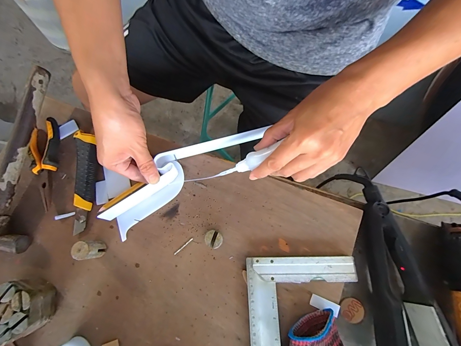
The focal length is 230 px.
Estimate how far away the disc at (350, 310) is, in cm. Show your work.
Opposite edges: (352, 297), (352, 323)
Real span across the view ≈ 3.9 cm
Span in the image = 323 − 297 = 26 px
Depth = focal length × real span ÷ span in the image = 230 × 3.9 ÷ 26 = 34.5 cm
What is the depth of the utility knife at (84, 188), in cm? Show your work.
Opposite edges: (82, 131), (81, 232)
Real span across the view ≈ 16.5 cm
Span in the image = √((82 − 81)² + (232 − 131)²) = 101 px
Depth = focal length × real span ÷ span in the image = 230 × 16.5 ÷ 101 = 37.6 cm
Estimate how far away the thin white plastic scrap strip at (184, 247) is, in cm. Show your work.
Opposite edges: (173, 255), (193, 237)
Real span across the view ≈ 4.0 cm
Span in the image = √((193 − 173)² + (255 − 237)²) = 27 px
Depth = focal length × real span ÷ span in the image = 230 × 4.0 ÷ 27 = 34.1 cm
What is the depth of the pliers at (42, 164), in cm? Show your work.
Opposite edges: (47, 117), (46, 211)
Real span across the view ≈ 15.6 cm
Span in the image = √((47 − 46)² + (211 − 117)²) = 94 px
Depth = focal length × real span ÷ span in the image = 230 × 15.6 ÷ 94 = 38.2 cm
